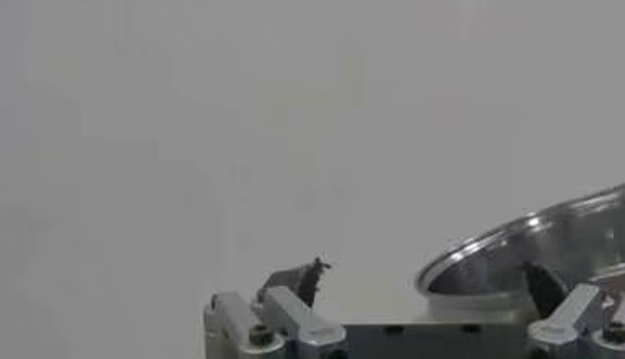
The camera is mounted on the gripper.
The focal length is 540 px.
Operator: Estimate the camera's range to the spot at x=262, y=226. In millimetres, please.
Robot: 683 millimetres
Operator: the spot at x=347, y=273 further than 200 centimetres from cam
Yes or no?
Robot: no
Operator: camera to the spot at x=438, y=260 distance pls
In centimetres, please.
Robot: 45 centimetres
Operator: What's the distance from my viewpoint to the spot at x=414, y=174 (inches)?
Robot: 27 inches
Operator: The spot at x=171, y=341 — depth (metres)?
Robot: 0.68 metres
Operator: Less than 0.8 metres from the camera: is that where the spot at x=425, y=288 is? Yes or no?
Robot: yes
